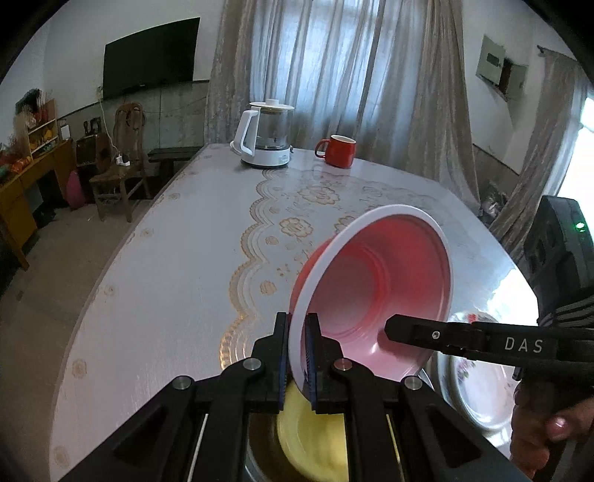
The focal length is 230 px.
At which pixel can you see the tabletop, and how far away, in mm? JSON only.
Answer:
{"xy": [175, 260], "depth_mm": 291}

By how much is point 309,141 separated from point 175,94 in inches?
48.65

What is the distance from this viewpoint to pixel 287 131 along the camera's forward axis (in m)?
0.532

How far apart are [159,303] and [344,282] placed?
22.0cm

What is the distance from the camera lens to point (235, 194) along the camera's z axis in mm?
439

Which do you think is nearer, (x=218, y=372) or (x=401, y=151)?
(x=218, y=372)

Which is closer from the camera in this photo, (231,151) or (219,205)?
(219,205)

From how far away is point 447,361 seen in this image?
190 millimetres

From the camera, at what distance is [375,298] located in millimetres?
155

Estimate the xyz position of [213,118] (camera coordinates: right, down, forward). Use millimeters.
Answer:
(-644, -1114, 1468)

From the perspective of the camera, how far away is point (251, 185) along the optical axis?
478 mm

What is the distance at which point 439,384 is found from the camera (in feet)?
0.561

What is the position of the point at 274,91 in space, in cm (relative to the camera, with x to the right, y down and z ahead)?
(-15.3, -124.7, 136.0)

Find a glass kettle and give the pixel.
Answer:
(267, 135)

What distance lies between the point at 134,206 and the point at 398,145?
7.772 feet

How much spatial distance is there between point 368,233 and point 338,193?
41.1 cm

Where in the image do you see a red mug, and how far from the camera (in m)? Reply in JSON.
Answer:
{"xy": [338, 150], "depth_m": 0.612}

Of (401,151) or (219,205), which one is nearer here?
(219,205)

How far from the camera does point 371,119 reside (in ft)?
4.898

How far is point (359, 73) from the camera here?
1.229 metres

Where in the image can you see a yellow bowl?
(316, 441)
